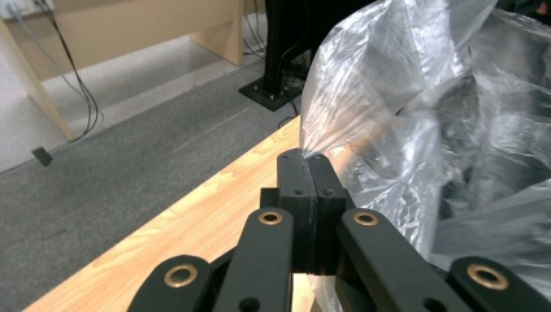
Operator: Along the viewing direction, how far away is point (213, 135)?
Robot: I'd say 152 cm.
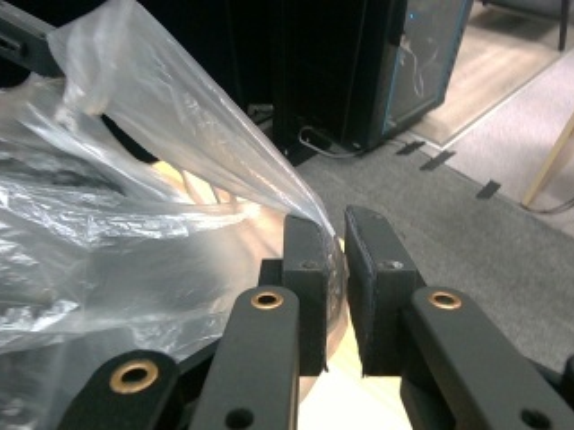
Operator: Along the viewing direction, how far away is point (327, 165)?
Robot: I'd say 168 cm.
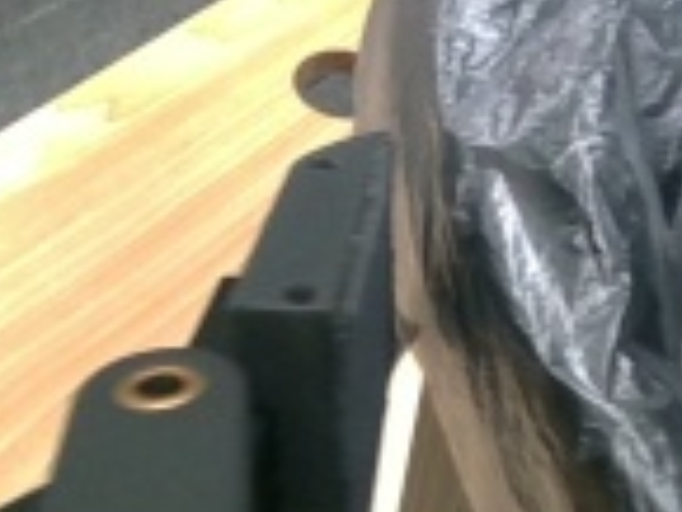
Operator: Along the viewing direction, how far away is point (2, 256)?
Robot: I'd say 42 cm.
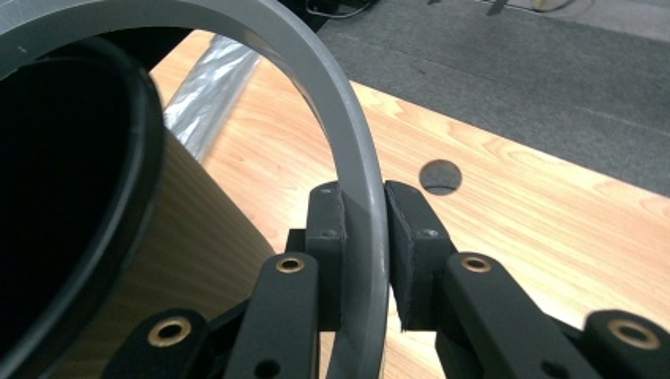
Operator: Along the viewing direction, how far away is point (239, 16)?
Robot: I'd say 13 cm.
